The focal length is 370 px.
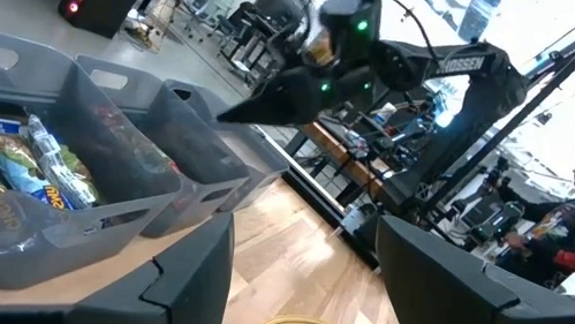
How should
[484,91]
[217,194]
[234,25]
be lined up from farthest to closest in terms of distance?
[234,25] > [484,91] > [217,194]

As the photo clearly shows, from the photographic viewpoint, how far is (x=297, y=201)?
2.534 feet

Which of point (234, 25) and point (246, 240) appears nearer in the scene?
point (246, 240)

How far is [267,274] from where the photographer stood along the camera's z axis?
46.1 cm

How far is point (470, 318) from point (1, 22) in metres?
2.943

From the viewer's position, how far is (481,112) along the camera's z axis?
0.648 m

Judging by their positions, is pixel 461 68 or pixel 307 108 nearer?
pixel 307 108

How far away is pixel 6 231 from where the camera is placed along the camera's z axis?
0.221m

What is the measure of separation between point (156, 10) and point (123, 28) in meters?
0.493

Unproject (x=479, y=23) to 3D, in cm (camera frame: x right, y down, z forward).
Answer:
(203.1, -146.1, 398.3)

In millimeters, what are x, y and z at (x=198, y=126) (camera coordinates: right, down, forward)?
(-115, -46, 483)

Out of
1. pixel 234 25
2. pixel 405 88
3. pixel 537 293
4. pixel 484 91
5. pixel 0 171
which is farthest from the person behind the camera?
pixel 234 25

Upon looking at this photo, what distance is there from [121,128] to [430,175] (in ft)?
1.837

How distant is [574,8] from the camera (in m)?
3.506

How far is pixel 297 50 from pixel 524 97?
421mm

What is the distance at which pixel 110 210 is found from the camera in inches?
9.70

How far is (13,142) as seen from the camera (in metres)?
0.300

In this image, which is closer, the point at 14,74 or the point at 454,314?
the point at 454,314

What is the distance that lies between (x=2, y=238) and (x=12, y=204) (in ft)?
0.073

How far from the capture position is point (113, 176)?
0.354 metres

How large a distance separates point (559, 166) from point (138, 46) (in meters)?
4.001

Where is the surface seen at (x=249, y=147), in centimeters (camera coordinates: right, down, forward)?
(-6.5, -2.5, 63.5)

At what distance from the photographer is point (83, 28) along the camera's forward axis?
3028 mm
